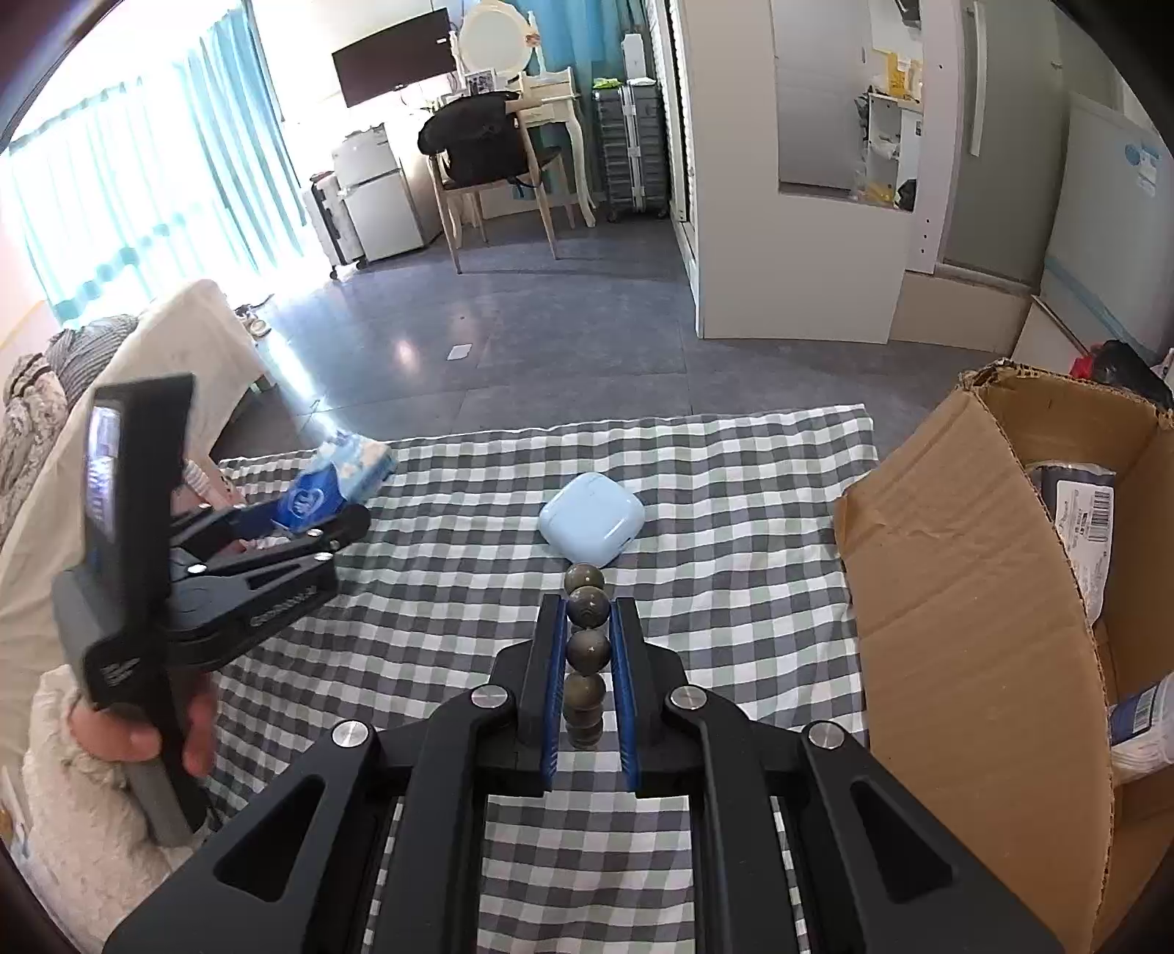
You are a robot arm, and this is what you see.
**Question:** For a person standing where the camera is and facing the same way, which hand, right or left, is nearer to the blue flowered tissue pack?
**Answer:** Left.

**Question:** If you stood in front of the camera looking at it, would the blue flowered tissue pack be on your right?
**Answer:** Yes.

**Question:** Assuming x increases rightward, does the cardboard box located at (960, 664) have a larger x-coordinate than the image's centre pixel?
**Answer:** Yes.

